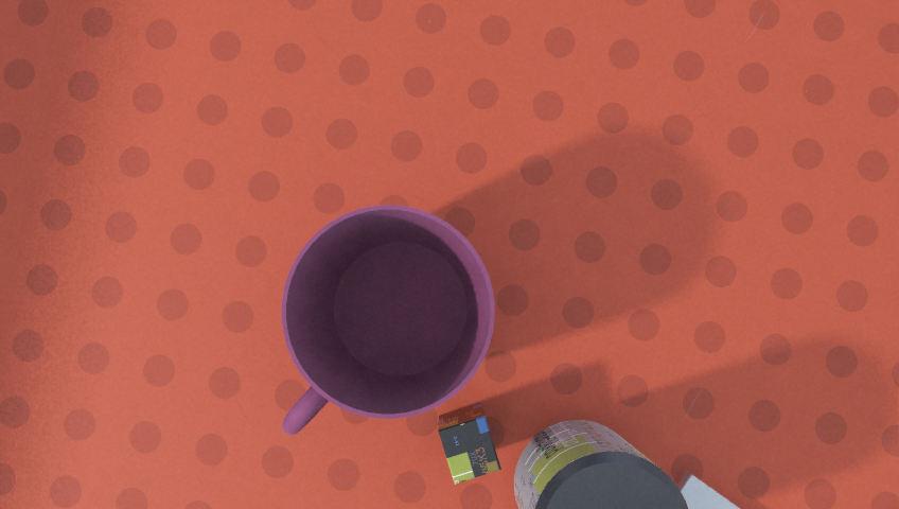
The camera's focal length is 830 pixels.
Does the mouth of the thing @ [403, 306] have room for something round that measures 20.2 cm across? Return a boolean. false
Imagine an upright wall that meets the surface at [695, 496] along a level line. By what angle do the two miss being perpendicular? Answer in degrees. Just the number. 0
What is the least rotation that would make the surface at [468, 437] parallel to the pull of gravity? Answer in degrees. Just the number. 90
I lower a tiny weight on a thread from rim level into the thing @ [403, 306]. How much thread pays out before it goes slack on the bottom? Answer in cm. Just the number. 9.8
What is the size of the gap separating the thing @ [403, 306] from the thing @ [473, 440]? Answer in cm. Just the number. 1.8
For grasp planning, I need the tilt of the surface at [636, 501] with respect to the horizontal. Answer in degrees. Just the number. 0
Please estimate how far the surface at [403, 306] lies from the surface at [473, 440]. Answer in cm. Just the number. 9.4
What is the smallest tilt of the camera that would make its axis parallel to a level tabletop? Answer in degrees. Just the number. 87
